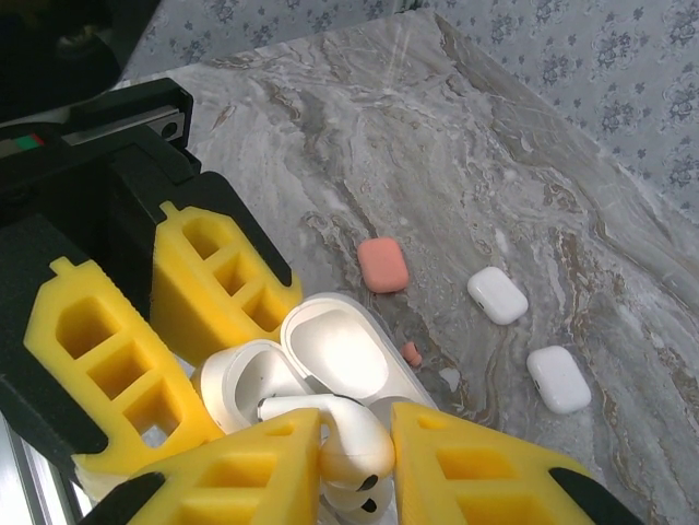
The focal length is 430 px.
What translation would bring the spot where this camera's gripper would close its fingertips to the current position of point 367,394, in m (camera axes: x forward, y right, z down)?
(0.008, 0.003, -0.004)

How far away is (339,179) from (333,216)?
0.06 m

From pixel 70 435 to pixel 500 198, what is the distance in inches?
20.24

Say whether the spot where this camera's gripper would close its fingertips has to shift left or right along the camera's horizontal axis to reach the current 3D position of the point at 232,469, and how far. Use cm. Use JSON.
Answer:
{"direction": "left", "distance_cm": 2.1}

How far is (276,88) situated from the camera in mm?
577

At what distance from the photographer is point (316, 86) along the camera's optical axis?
589 millimetres

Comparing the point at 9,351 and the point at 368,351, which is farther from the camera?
the point at 368,351

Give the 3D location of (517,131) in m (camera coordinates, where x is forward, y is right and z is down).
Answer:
(0.597, 0.234, -0.184)

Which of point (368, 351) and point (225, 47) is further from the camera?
point (225, 47)

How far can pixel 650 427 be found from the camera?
0.39 meters

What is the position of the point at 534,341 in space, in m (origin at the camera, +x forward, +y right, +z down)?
(0.422, 0.182, 0.078)

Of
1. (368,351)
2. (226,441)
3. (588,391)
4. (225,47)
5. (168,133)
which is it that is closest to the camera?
(226,441)

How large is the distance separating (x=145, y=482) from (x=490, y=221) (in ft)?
1.59

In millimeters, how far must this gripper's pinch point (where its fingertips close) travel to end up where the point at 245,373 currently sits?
28

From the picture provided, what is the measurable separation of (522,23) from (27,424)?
2.497 ft

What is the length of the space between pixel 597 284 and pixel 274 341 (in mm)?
470

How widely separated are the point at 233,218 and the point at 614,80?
0.64 metres

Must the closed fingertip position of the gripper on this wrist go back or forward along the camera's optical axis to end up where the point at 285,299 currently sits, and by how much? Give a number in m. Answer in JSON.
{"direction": "forward", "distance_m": 0.025}

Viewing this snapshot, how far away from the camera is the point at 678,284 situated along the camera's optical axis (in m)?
0.49

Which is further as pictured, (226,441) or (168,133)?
(168,133)

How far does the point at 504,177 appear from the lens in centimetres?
54.2

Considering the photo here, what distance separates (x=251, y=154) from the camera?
1.657 feet

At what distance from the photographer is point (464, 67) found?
0.67 meters

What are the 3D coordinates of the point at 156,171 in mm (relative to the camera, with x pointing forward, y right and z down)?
(108, -50, -23)

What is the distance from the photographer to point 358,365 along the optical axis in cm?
10.1

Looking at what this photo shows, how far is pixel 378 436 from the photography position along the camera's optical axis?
84mm

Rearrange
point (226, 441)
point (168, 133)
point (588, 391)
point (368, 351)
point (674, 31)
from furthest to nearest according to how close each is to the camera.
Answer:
point (674, 31) → point (588, 391) → point (168, 133) → point (368, 351) → point (226, 441)
